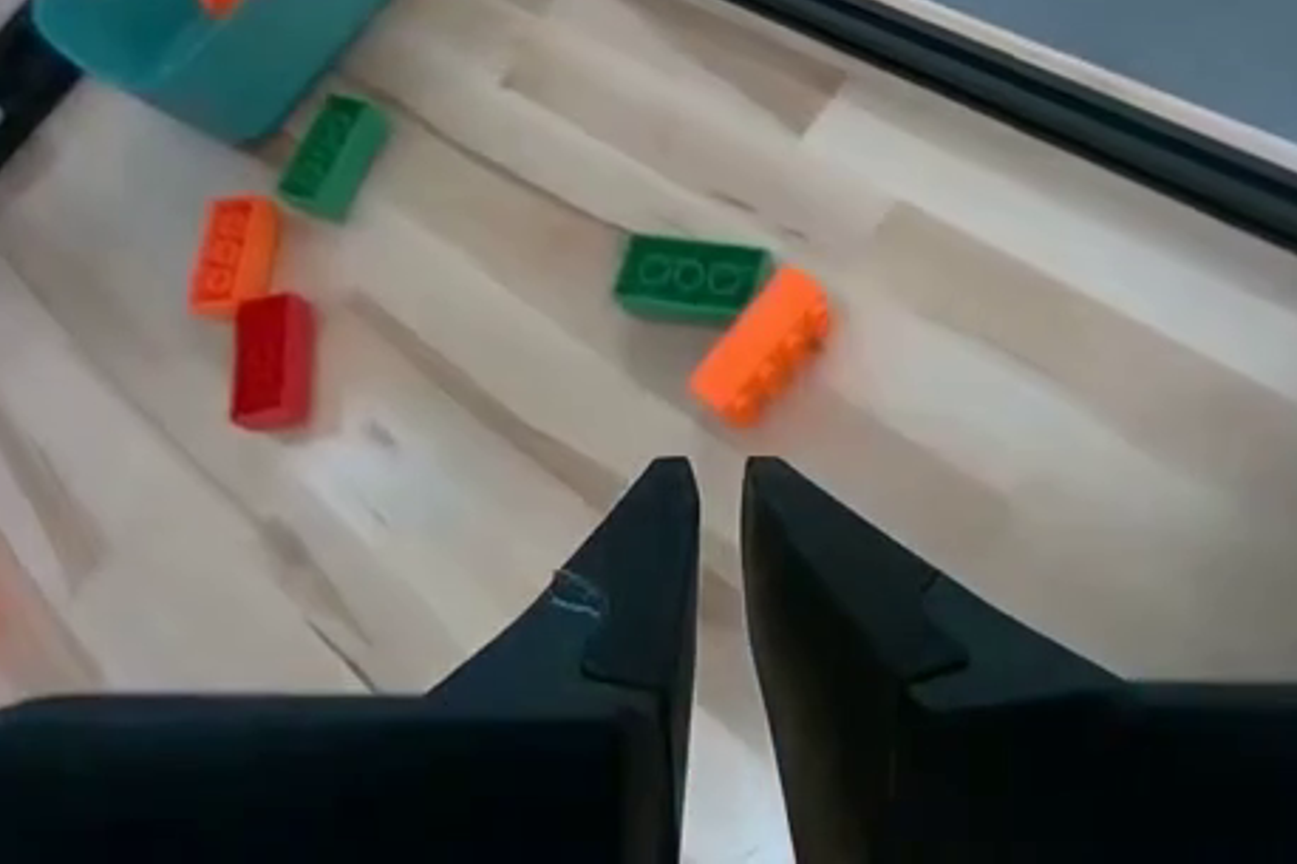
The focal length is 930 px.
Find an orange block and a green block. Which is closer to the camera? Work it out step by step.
Orange block: pixel (743, 378), depth ≈ 36.2 cm
Green block: pixel (321, 182), depth ≈ 47.8 cm
Compare the depths: 36.2 < 47.8
Closer: orange block
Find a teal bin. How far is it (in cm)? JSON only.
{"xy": [227, 72], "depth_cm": 47.7}
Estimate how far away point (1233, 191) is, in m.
0.351
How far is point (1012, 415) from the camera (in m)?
0.357
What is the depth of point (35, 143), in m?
0.599
